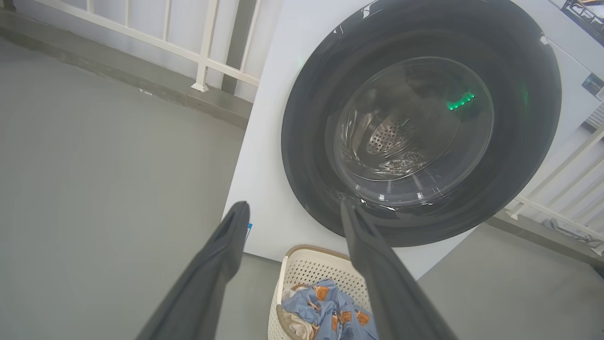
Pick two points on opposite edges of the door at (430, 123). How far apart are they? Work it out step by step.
Physical size ≈ 45.3 cm
Edges: (282, 123), (557, 123)
Size in pixels = 557 - 282 = 275 px
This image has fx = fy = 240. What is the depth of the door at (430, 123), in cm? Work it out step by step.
Distance from the camera = focal length * physical size / size in pixels = 240 * 45.3 / 275 = 39.5 cm
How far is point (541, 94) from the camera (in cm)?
34.8
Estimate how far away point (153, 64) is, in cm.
116.8
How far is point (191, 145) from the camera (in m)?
0.937
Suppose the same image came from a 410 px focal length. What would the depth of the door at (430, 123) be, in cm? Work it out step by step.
Distance from the camera = focal length * physical size / size in pixels = 410 * 45.3 / 275 = 67.5 cm
